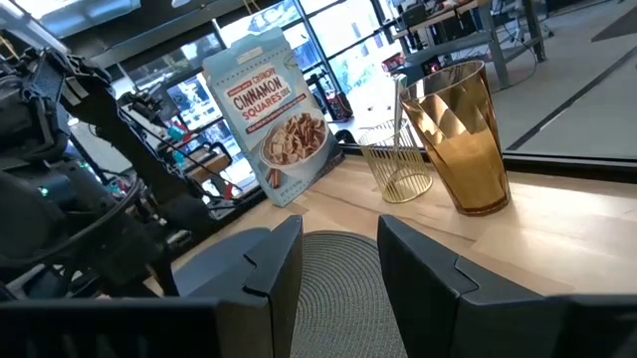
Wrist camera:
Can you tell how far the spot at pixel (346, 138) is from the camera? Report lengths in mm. The depth is 813 millimeters.
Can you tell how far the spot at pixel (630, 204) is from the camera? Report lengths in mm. The depth is 289 millimeters.
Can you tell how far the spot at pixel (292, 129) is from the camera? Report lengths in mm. The depth is 674 millimeters.
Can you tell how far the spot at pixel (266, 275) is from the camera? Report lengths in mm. The depth is 65 millimeters.
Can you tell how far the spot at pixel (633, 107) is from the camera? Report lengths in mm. The depth is 1778 millimeters.
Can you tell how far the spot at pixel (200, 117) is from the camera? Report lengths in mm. The depth is 3700 millimeters.
